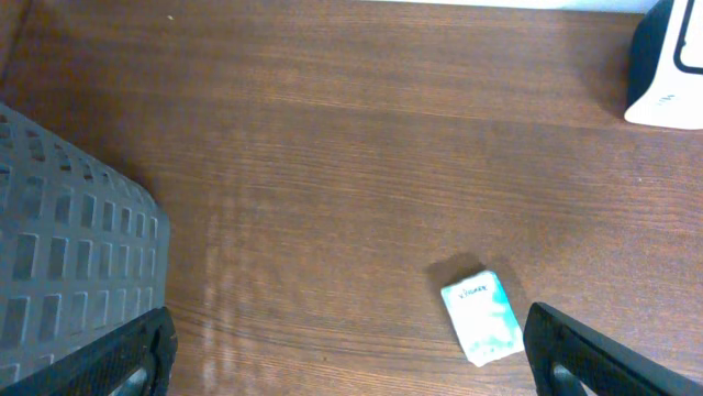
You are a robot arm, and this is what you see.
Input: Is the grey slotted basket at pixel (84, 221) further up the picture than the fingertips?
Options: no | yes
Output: yes
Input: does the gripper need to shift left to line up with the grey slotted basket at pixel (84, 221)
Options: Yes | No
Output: Yes
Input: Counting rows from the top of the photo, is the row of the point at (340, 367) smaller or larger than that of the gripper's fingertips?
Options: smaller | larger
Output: larger
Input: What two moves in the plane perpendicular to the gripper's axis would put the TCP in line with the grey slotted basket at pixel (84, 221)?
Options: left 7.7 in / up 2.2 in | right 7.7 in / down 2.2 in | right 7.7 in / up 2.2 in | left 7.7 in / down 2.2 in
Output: left 7.7 in / down 2.2 in
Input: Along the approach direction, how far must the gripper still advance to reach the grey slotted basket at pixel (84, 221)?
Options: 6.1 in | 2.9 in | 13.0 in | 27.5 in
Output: 6.1 in
